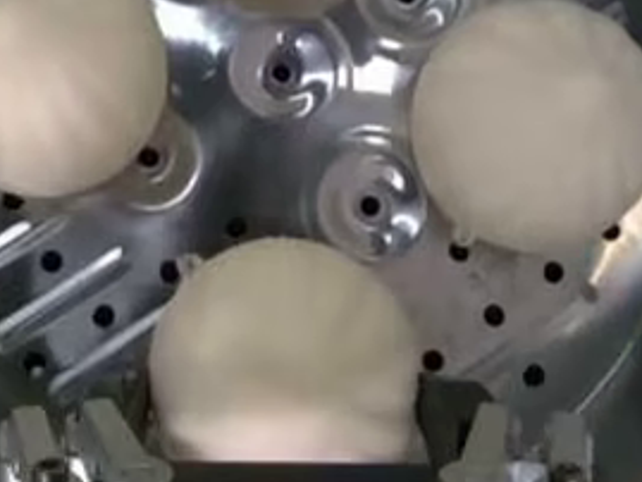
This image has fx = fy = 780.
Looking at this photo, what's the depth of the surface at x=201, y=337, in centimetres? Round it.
23
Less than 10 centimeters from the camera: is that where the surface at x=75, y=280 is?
No.
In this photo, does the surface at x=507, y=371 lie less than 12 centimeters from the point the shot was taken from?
No.
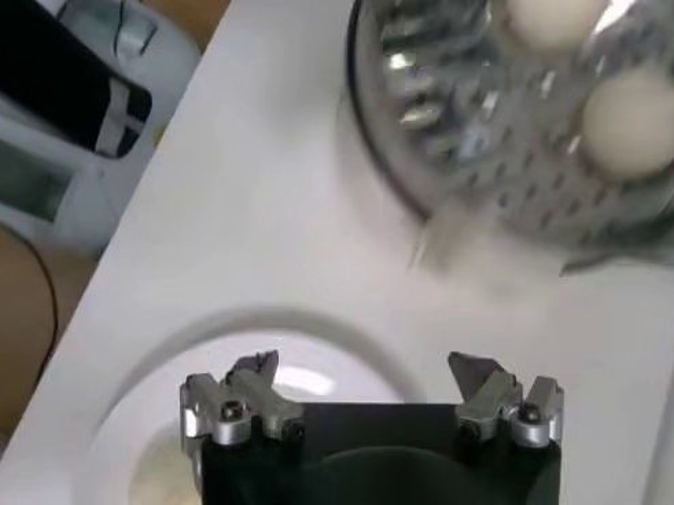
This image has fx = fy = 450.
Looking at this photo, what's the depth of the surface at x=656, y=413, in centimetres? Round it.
47
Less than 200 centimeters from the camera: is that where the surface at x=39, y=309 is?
Yes.
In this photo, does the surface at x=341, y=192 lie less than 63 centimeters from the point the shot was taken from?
Yes.
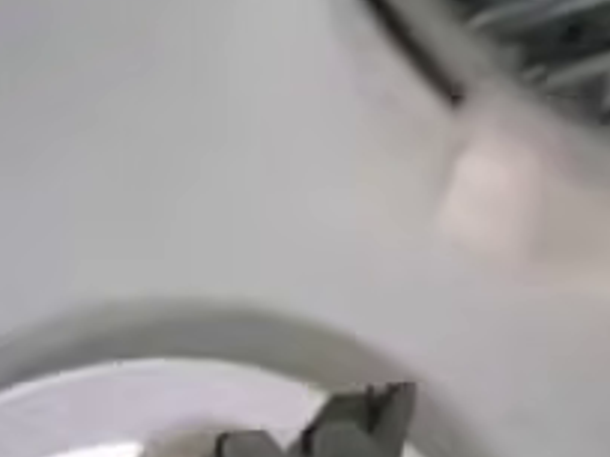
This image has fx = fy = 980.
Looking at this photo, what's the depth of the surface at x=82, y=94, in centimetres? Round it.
48
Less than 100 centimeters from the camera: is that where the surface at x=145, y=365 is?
Yes.
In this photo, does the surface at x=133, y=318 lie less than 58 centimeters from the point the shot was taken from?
Yes.
